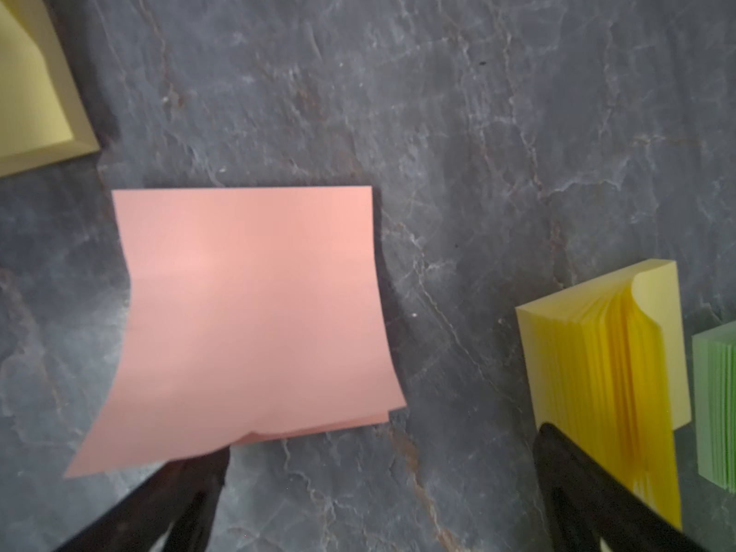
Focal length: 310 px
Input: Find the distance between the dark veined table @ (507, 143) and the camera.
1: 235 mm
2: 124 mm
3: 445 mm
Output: 2
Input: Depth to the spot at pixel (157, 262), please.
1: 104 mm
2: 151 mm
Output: 1
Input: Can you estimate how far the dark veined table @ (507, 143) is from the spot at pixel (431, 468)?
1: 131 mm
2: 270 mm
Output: 1
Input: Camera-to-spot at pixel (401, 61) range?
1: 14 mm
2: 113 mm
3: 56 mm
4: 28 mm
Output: 2
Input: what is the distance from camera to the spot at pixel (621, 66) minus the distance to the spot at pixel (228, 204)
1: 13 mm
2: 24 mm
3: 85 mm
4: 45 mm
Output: 2
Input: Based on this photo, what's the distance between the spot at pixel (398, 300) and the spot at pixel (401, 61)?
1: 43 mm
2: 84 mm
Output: 2
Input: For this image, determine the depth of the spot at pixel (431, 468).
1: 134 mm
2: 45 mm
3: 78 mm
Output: 1
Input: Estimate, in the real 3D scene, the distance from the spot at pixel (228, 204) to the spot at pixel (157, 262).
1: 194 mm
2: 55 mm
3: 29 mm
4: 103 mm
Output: 3
